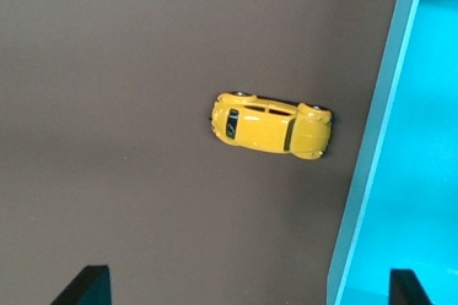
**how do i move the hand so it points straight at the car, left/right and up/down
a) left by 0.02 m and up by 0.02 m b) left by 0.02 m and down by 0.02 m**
a

